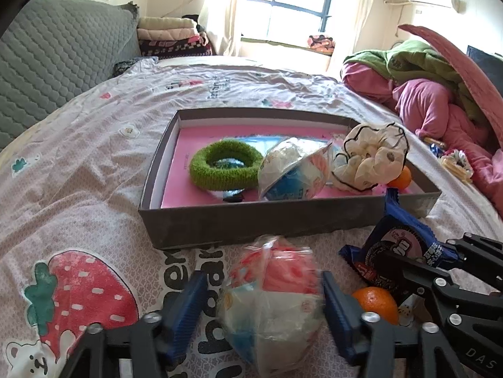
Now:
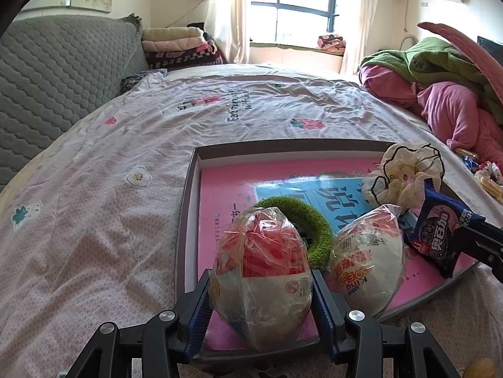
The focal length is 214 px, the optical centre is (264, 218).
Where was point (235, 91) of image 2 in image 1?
[218, 77]
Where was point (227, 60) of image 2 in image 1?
[216, 53]
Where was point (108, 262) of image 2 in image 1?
[96, 187]
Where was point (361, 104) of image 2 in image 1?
[332, 94]
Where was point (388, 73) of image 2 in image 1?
[366, 70]
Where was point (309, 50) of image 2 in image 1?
[298, 48]
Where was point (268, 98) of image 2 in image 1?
[246, 84]
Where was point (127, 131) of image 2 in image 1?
[120, 102]
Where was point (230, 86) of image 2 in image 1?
[215, 73]
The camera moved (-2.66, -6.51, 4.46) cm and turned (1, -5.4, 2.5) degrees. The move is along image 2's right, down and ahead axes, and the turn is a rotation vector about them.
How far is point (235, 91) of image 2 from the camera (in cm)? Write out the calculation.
Same point in image 1: (218, 77)
Lens distortion: too large to triangulate
Estimated depth ≈ 52.1 cm
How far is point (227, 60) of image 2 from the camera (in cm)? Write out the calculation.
Same point in image 1: (216, 53)
Lens distortion: too large to triangulate
Estimated depth ≈ 187.2 cm
